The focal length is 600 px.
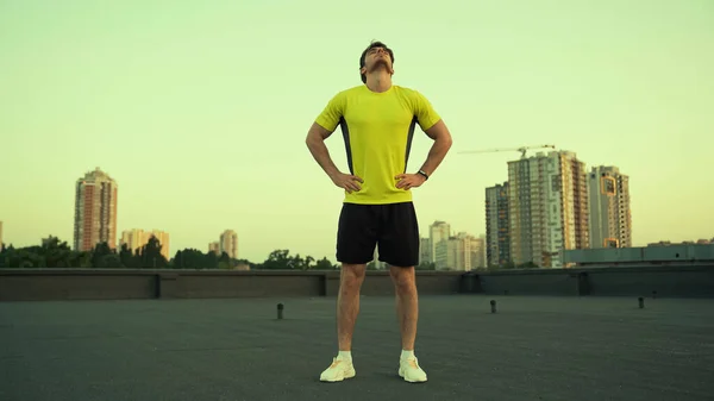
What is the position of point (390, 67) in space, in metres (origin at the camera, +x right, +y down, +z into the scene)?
(0.23, -0.89, 3.98)

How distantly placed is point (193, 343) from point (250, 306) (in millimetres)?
8024

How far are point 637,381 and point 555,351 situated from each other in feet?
5.11

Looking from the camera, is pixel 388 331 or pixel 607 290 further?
pixel 607 290

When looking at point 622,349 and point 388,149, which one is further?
point 622,349

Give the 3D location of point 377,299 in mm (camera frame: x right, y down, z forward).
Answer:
(667, 3161, 19109)

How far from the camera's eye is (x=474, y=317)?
9.86 m

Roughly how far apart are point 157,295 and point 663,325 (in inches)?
583

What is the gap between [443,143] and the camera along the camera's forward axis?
4.02 metres

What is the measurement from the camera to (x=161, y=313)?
435 inches

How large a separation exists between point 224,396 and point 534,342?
3667mm

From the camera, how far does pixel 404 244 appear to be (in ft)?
12.3

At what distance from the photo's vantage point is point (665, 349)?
500 cm

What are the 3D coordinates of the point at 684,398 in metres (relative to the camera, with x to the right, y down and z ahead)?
(1.59, 0.96, 2.89)

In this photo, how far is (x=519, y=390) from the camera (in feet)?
10.3

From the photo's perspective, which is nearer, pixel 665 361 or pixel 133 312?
pixel 665 361

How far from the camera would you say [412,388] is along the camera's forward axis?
10.7 feet

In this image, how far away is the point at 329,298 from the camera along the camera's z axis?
66.0 ft

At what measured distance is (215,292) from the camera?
766 inches

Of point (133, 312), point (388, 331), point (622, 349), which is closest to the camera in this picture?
point (622, 349)

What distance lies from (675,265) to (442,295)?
796 cm

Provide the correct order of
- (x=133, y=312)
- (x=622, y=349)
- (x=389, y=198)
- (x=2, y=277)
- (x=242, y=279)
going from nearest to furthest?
(x=389, y=198) < (x=622, y=349) < (x=133, y=312) < (x=2, y=277) < (x=242, y=279)

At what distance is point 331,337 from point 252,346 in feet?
3.91
